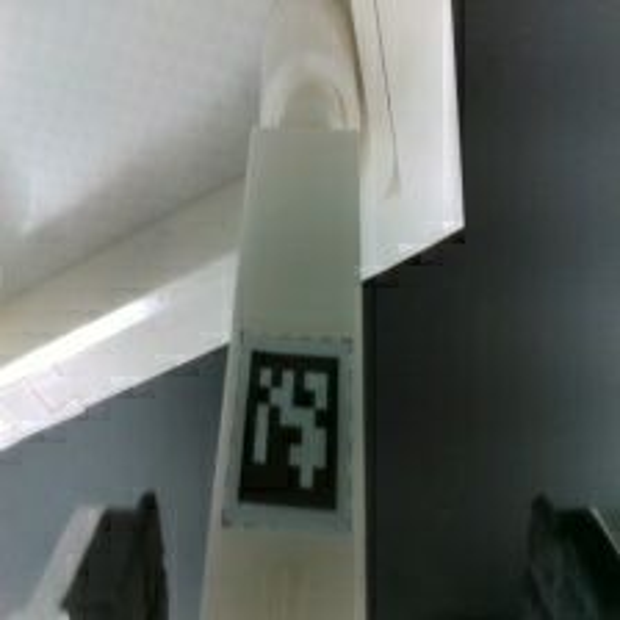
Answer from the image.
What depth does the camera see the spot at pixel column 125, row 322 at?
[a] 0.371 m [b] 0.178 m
b
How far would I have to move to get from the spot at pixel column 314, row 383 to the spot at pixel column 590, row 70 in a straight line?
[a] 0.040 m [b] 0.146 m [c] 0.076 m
b
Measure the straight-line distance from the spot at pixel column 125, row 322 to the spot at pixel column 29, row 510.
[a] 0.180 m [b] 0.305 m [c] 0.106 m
a
